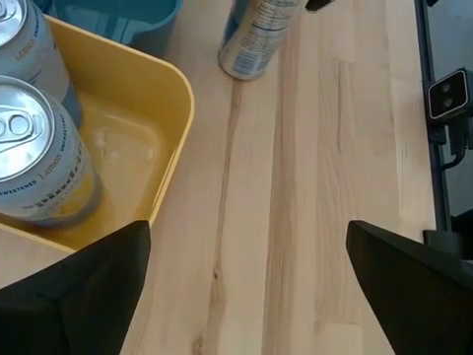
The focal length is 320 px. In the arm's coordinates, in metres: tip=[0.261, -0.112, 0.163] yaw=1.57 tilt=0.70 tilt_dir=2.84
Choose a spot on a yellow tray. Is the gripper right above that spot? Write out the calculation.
Yellow tray: at (134, 90)
Going straight down, the gripper lands at: (189, 264)
Offset right in the picture ≈ -0.053 m
Offset up in the picture ≈ 0.132 m
Picture right, in the arm's axes = (cos(yaw), sin(yaw)) = (cos(1.57), sin(1.57)) = (0.001, 1.000)
Picture up, in the arm's axes = (-sin(yaw), cos(yaw)) = (-1.000, 0.001)
Move = offset right * picture right + offset up * picture up = -0.053 * (0.001, 1.000) + 0.132 * (-1.000, 0.001) = (-0.132, -0.053) m
New position = tip + move = (0.261, -0.112) + (-0.132, -0.053) = (0.129, -0.165) m
Distance to move = sqrt((-0.132)^2 + (-0.053)^2) = 0.142 m
Lined up (within 0.02 m)? 0.142 >= 0.02, so no
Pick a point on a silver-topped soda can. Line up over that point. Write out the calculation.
Silver-topped soda can: at (2, 146)
Going straight down, the gripper lands at: (189, 264)
Offset right in the picture ≈ -0.103 m
Offset up in the picture ≈ 0.045 m
Picture right, in the arm's axes = (cos(yaw), sin(yaw)) = (cos(1.57), sin(1.57)) = (0.001, 1.000)
Picture up, in the arm's axes = (-sin(yaw), cos(yaw)) = (-1.000, 0.001)
Move = offset right * picture right + offset up * picture up = -0.103 * (0.001, 1.000) + 0.045 * (-1.000, 0.001) = (-0.045, -0.103) m
New position = tip + move = (0.261, -0.112) + (-0.045, -0.103) = (0.216, -0.215) m
Distance to move = sqrt((-0.045)^2 + (-0.103)^2) = 0.112 m
Lined up to begin with (within 0.02 m)? 0.112 >= 0.02, so no
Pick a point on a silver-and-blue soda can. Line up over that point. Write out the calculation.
Silver-and-blue soda can: at (258, 21)
Going straight down, the gripper lands at: (189, 264)
Offset right in the picture ≈ 0.042 m
Offset up in the picture ≈ 0.191 m
Picture right, in the arm's axes = (cos(yaw), sin(yaw)) = (cos(1.57), sin(1.57)) = (0.001, 1.000)
Picture up, in the arm's axes = (-sin(yaw), cos(yaw)) = (-1.000, 0.001)
Move = offset right * picture right + offset up * picture up = 0.042 * (0.001, 1.000) + 0.191 * (-1.000, 0.001) = (-0.191, 0.042) m
New position = tip + move = (0.261, -0.112) + (-0.191, 0.042) = (0.070, -0.070) m
Distance to move = sqrt((-0.191)^2 + 0.042^2) = 0.196 m
Lined up to begin with (within 0.02 m)? 0.196 >= 0.02, so no
